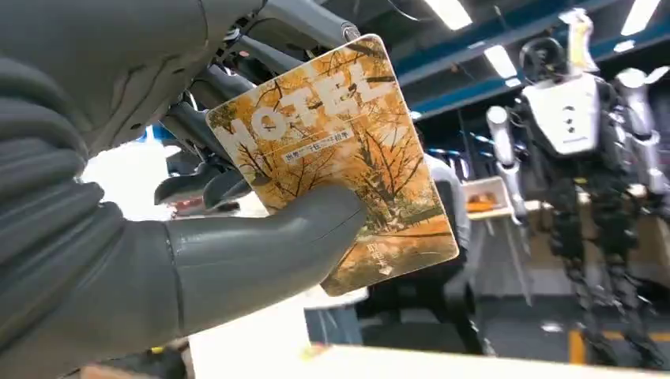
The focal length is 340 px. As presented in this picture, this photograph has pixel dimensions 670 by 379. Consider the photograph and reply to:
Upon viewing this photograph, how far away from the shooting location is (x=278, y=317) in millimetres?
550

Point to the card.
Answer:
(340, 150)

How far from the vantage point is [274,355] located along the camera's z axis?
530mm

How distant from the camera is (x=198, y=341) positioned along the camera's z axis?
16.95 inches

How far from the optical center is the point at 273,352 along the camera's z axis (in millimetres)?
529

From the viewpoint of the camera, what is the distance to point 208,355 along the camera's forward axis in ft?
1.440
